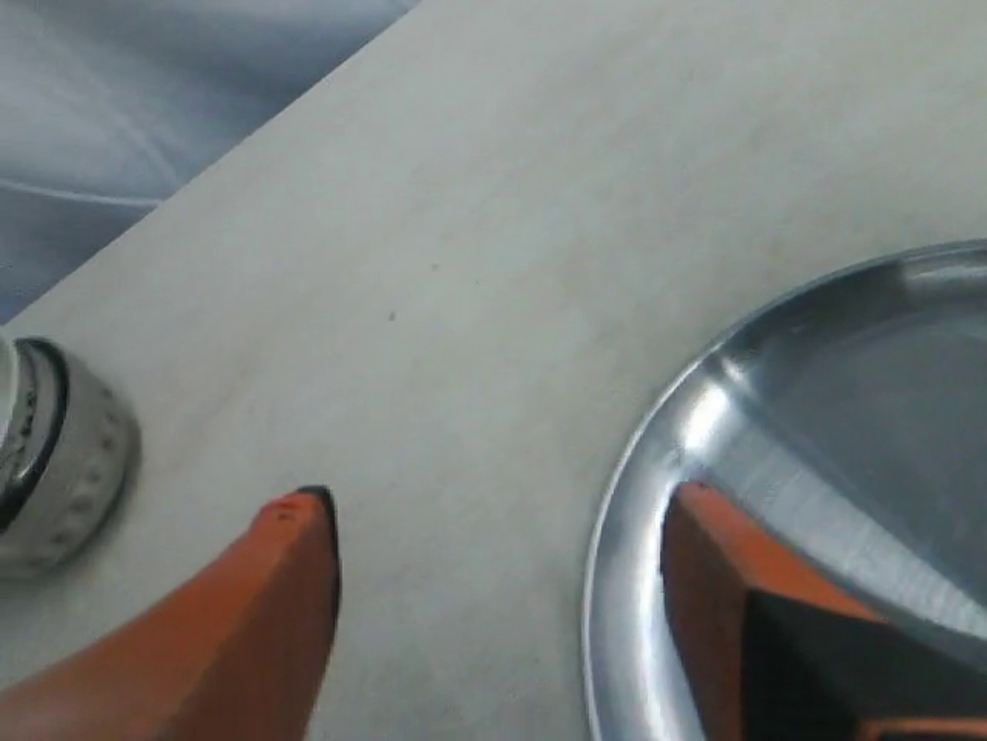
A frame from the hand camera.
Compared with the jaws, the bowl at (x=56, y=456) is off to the left.
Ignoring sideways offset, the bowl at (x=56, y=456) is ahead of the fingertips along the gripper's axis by 8.6 in.
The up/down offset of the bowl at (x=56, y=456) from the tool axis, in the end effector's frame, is 4.3 in down.
